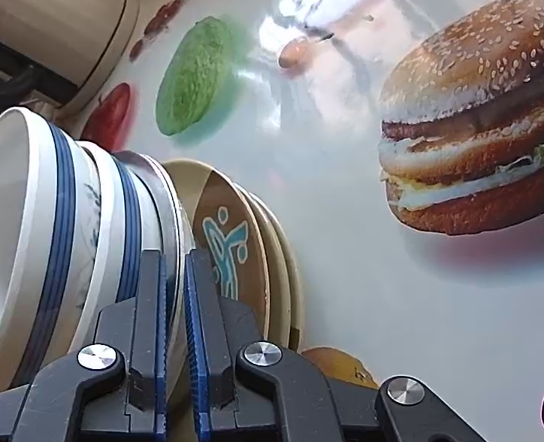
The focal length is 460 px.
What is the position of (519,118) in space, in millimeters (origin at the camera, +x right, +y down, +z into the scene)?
(83, -29, 134)

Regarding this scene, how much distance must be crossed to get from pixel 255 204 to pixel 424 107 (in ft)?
0.237

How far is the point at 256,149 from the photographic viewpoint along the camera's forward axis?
0.219m

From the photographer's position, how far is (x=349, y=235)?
16.9cm

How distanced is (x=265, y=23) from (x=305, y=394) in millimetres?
220

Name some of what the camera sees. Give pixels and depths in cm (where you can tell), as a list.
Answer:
- cream plates [276, 257]: 15.7 cm
- bowls [13, 234]

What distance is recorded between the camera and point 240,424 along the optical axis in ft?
0.244

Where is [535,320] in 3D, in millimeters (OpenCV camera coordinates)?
(76, 31, 115)

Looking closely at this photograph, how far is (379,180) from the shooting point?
167 mm

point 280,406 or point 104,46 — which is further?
point 104,46

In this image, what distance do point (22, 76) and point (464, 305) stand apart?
380 mm

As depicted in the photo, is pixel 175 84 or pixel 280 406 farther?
pixel 175 84

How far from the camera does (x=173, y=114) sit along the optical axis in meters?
0.284

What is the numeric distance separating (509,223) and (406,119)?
5.8cm

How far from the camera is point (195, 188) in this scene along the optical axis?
187mm

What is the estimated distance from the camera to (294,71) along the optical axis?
0.217m

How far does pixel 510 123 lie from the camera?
13.6cm

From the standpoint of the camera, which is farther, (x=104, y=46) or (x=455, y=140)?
(x=104, y=46)
